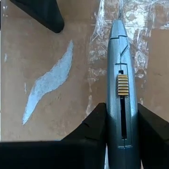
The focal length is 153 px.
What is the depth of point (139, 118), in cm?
8.5
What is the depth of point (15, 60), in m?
0.138
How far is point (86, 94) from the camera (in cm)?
13.9
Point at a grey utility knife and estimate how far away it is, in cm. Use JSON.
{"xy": [120, 89], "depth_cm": 8.3}
